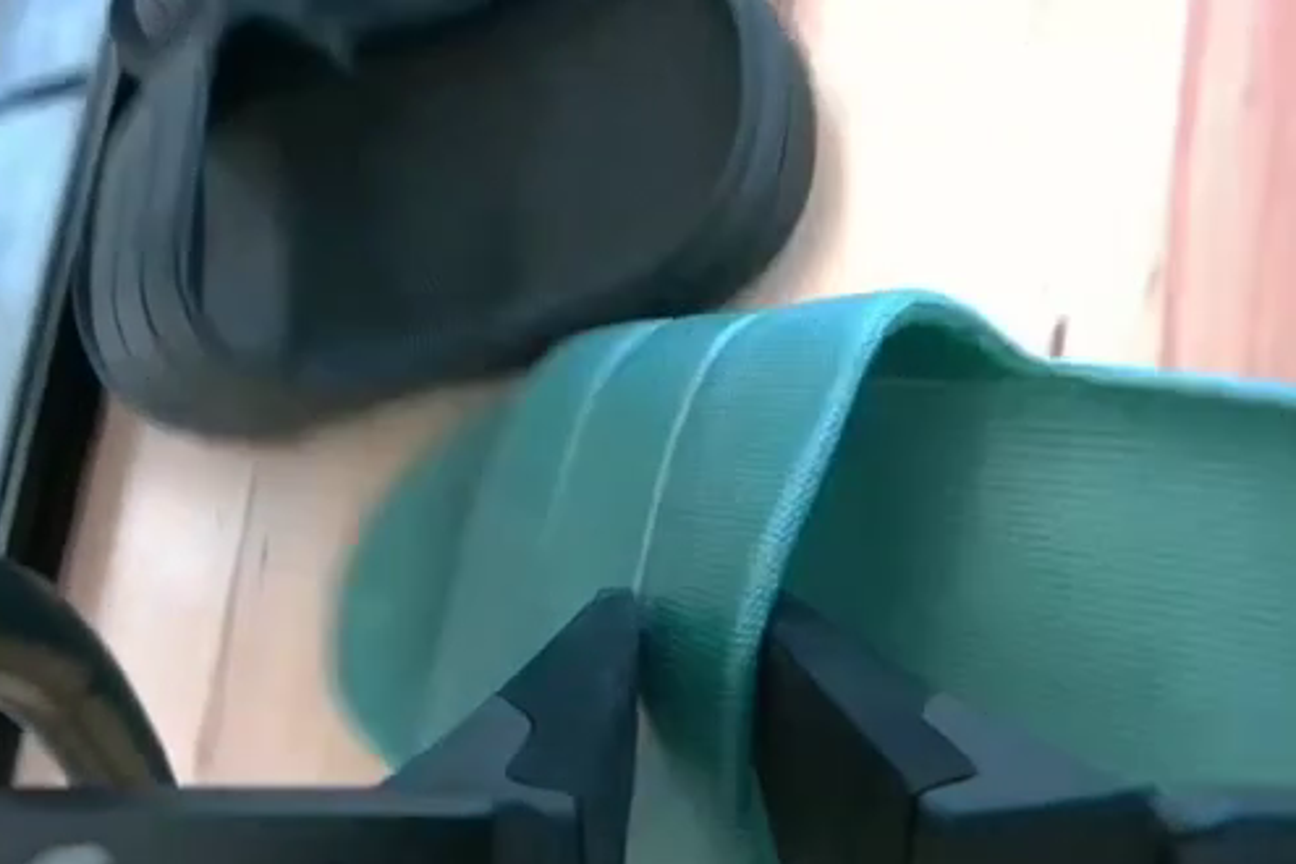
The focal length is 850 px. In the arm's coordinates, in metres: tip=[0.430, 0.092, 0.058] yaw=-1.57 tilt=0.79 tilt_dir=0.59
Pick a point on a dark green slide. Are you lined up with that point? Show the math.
Dark green slide: at (1129, 548)
Where the gripper would land if it went straight down: (694, 626)
Offset right in the picture ≈ 0.051 m
Offset up in the picture ≈ 0.010 m
Picture right, in the arm's axes = (cos(yaw), sin(yaw)) = (cos(-1.57), sin(-1.57)) = (0.001, -1.000)
Picture up, in the arm's axes = (-sin(yaw), cos(yaw)) = (1.000, 0.001)
Move = offset right * picture right + offset up * picture up = 0.051 * (0.001, -1.000) + 0.010 * (1.000, 0.001) = (0.010, -0.051) m
Goal = tip + move = (0.430, 0.092) + (0.010, -0.051) = (0.440, 0.041) m
Distance to move = sqrt(0.010^2 + (-0.051)^2) = 0.052 m
Lined up (within 0.02 m)? 0.052 >= 0.02, so no
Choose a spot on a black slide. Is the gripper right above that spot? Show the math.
Black slide: at (404, 200)
Where the gripper would land if it went straight down: (694, 626)
Offset right in the picture ≈ -0.090 m
Offset up in the picture ≈ 0.114 m
Picture right, in the arm's axes = (cos(yaw), sin(yaw)) = (cos(-1.57), sin(-1.57)) = (0.001, -1.000)
Picture up, in the arm's axes = (-sin(yaw), cos(yaw)) = (1.000, 0.001)
Move = offset right * picture right + offset up * picture up = -0.090 * (0.001, -1.000) + 0.114 * (1.000, 0.001) = (0.114, 0.090) m
Goal = tip + move = (0.430, 0.092) + (0.114, 0.090) = (0.544, 0.182) m
Distance to move = sqrt(0.114^2 + 0.090^2) = 0.145 m
Lined up (within 0.02 m)? 0.145 >= 0.02, so no
